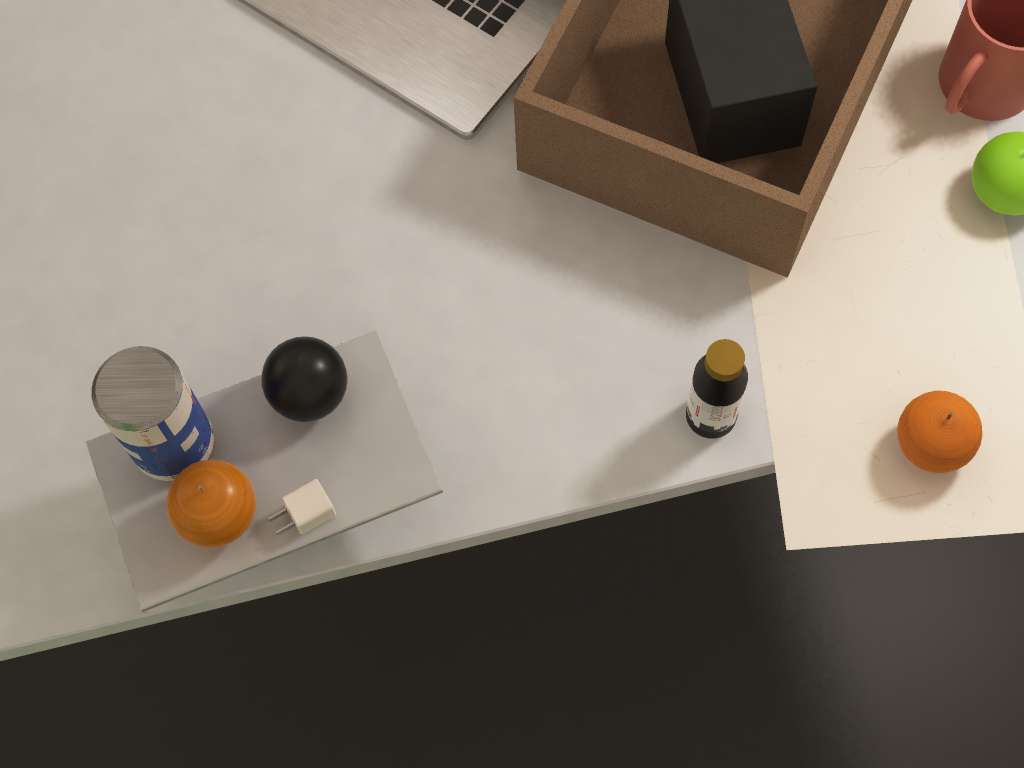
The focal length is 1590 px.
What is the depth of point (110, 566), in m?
1.30
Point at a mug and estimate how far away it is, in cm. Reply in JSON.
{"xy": [986, 62], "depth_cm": 136.1}
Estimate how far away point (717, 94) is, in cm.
133.4
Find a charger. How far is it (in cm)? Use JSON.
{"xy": [306, 508], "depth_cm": 121.0}
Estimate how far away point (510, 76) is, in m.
1.45
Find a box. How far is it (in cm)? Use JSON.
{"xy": [740, 75], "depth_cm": 134.1}
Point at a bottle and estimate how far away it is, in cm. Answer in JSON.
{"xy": [717, 389], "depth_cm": 123.8}
